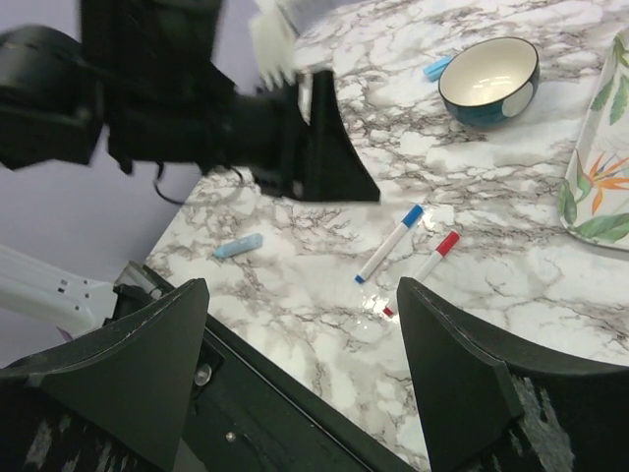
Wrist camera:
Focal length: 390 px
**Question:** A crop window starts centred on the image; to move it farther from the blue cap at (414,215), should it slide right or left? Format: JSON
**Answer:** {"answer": "left"}

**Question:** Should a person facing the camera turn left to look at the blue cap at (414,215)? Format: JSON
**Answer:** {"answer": "yes"}

